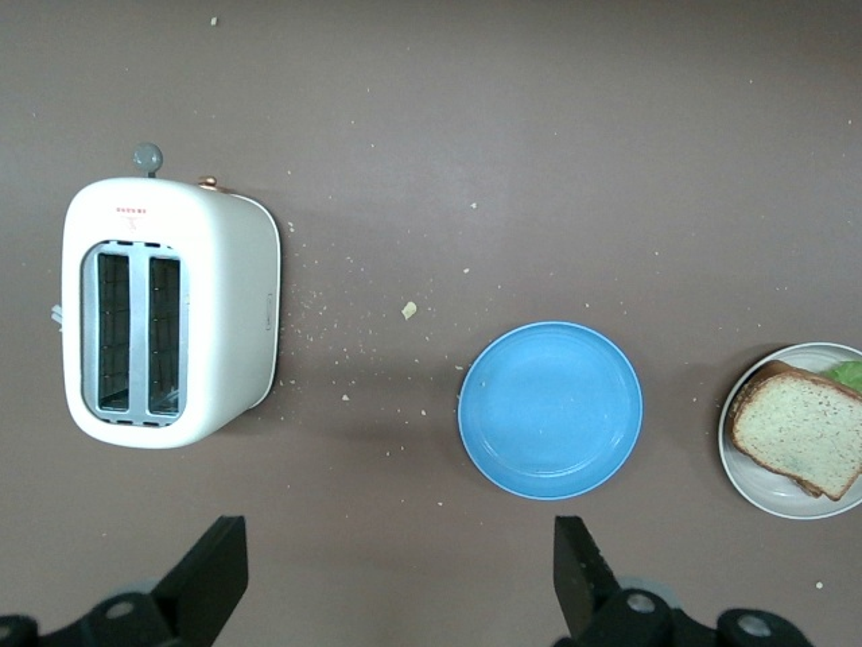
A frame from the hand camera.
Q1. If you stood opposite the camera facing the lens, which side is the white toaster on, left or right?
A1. right

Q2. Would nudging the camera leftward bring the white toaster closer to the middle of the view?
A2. yes

